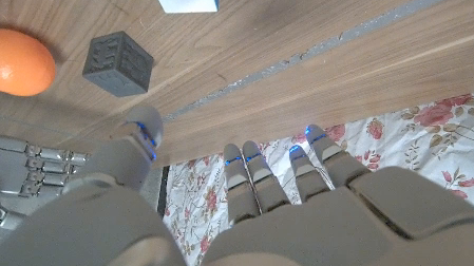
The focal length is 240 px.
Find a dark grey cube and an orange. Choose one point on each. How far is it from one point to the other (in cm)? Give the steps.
Dark grey cube: at (117, 67), depth ≈ 29.4 cm
Orange: at (10, 60), depth ≈ 28.1 cm
Gap in the image plane ≈ 11.9 cm
Depth gap = 29.4 - 28.1 = 1.3 cm
Straight-line distance = sqrt(gap in the image plane^2 + depth gap^2) = sqrt(11.9^2 + 1.3^2) = 12.0 cm
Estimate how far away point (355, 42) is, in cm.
31.6
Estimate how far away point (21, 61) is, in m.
0.29
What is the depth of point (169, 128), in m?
0.60
